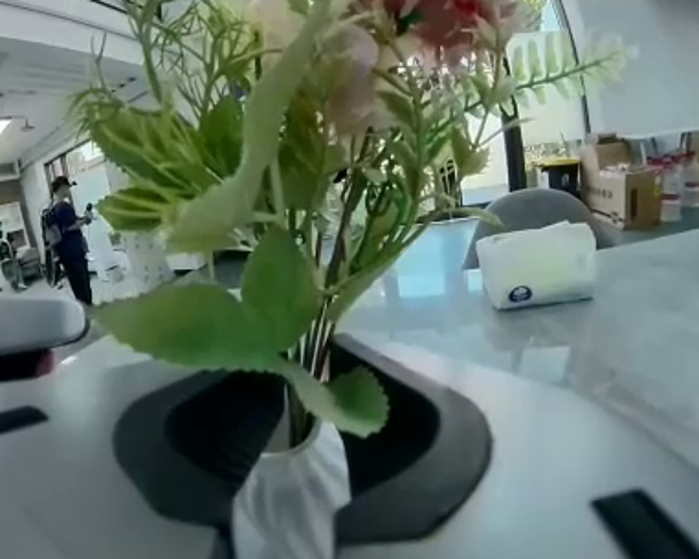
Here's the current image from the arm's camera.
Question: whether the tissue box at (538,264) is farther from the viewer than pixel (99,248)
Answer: no

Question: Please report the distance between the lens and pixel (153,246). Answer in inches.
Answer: 128

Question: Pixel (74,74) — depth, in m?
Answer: 1.62

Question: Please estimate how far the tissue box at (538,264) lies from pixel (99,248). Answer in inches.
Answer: 226

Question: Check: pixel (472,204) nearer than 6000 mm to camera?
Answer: yes

